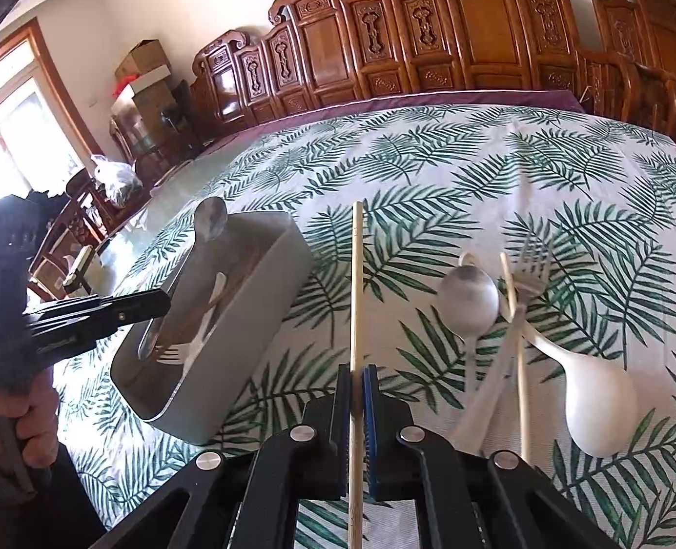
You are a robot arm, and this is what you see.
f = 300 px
> Any idea how far the metal spoon seen at 470,299 is from the bin seen at 260,304?
15.3 centimeters
> Can you see whether the metal spoon seen at 470,299 or the white ladle seen at 597,401 is farther from the camera?
the metal spoon
> For the log: distance between pixel 376,162 and the white ladle seen at 597,401?
37.5 centimeters
> How much distance lies between pixel 140,129 and the fork seen at 529,274, point to point?
217.0 centimeters
